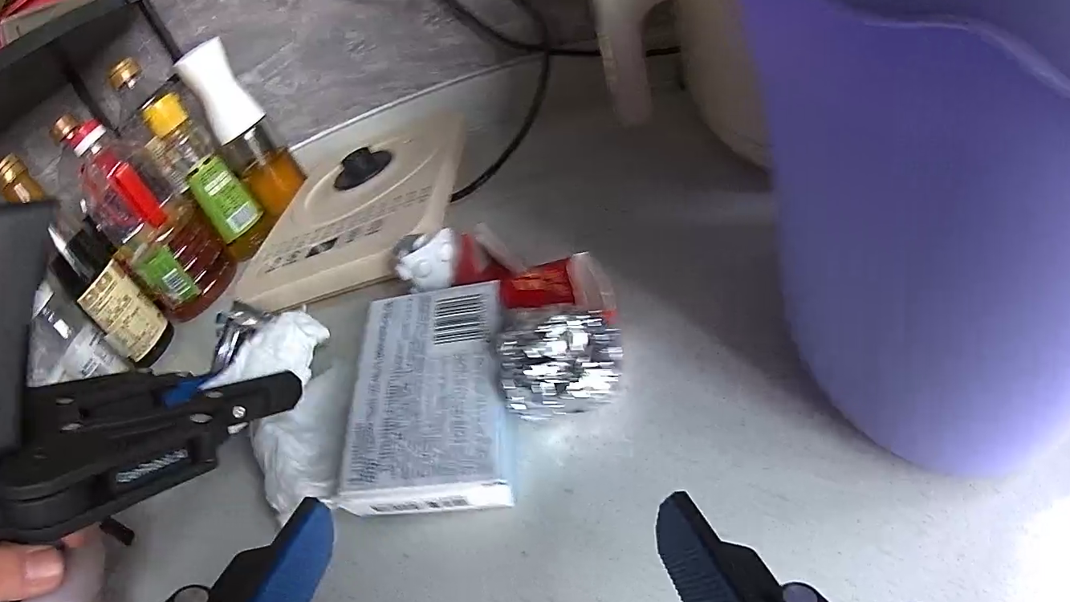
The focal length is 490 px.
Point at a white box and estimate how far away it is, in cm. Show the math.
Position in the image: (428, 433)
Endpoints: (351, 404), (500, 394)
Size in the image = √((500 - 351)² + (404 - 394)²) = 149 px
True size ≈ 6.0 cm
Distance = focal length · true size / size in the image = 490 · 6.0 / 149 = 19.7 cm
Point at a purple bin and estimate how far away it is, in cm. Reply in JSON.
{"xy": [892, 197], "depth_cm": 7.3}
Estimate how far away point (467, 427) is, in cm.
17.9
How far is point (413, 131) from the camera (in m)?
0.404
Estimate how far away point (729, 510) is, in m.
0.148
